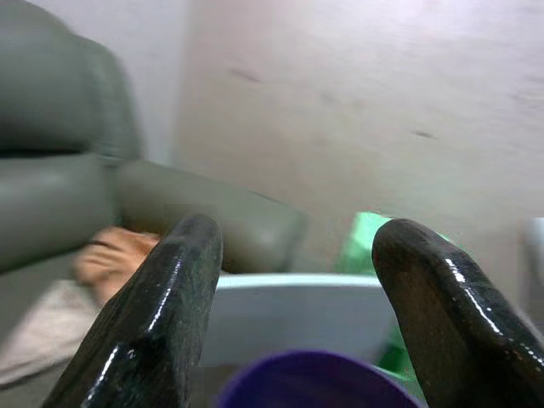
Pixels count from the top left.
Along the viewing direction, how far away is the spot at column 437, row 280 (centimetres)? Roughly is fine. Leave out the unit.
7
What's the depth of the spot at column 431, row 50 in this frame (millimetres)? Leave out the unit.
960
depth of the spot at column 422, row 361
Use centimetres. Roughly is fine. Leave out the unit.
8
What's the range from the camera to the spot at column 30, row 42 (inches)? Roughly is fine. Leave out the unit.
32
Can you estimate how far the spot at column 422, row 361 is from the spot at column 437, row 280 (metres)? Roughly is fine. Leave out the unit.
0.02
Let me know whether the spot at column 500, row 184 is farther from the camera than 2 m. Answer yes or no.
no
